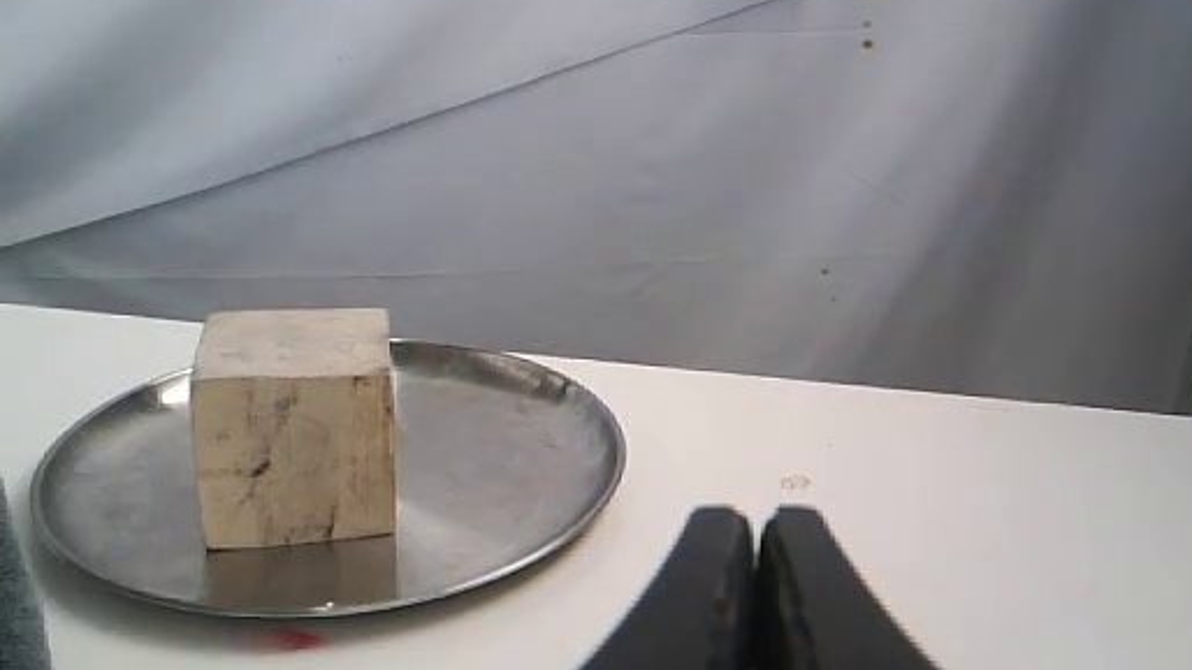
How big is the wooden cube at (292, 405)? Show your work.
True size ~ 10.6 cm
Edge pixels: (288, 311), (298, 543)
Apparent size = sqrt((298 - 288)**2 + (543 - 311)**2) = 232 px
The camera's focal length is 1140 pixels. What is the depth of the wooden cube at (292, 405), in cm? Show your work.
Depth = focal length * true size / apparent size = 1140 * 10.6 / 232 = 52.1 cm
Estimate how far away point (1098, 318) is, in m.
1.299
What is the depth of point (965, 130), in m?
1.216
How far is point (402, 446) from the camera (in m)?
0.587
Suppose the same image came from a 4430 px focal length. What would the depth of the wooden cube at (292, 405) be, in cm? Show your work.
Depth = focal length * true size / apparent size = 4430 * 10.6 / 232 = 202.4 cm
